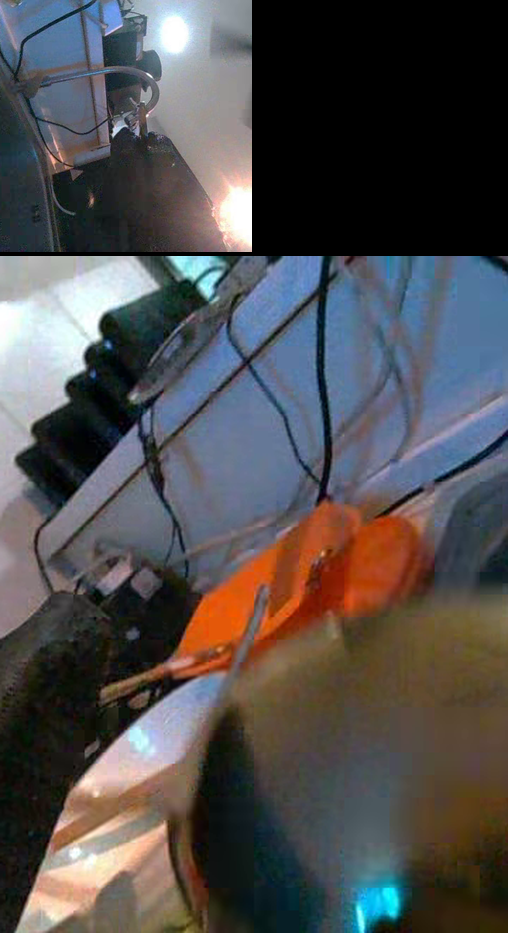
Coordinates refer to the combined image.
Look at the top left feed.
depth to the faucet at (116, 69) (cm): 49
depth to point (18, 146) (cm): 52
point (155, 89) camera depth (cm): 45
